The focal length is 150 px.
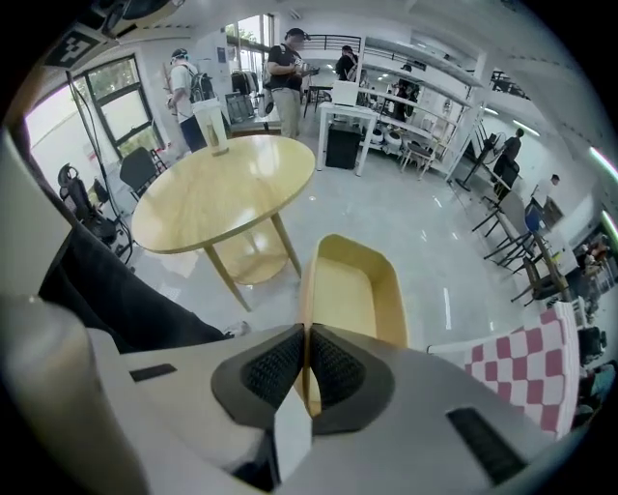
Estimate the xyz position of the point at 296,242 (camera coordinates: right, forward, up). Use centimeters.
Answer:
(-8.9, 113.5, 6.6)

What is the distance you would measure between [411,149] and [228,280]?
101.20 inches

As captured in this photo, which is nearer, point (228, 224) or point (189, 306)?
point (228, 224)

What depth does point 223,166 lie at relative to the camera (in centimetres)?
37.5

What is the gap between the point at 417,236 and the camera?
1.210 meters

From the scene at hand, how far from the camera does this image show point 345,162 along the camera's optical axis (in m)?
1.710

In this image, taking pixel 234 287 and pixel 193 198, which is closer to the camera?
pixel 193 198

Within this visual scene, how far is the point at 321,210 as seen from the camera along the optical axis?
133.4 centimetres

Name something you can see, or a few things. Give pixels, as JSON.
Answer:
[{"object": "yellow container", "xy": [352, 289]}]

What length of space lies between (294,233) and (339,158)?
50.13 inches

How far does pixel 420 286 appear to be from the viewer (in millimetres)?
949

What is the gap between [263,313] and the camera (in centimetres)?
85.0

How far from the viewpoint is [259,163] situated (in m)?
0.375

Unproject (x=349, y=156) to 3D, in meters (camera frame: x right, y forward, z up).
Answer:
(0.519, 1.623, 1.203)

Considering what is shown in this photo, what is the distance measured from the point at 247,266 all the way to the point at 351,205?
3.724 ft

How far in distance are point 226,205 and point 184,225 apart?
10.1 centimetres

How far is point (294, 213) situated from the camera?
1.304 m

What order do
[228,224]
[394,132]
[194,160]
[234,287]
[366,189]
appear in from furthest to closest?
[394,132], [366,189], [234,287], [194,160], [228,224]
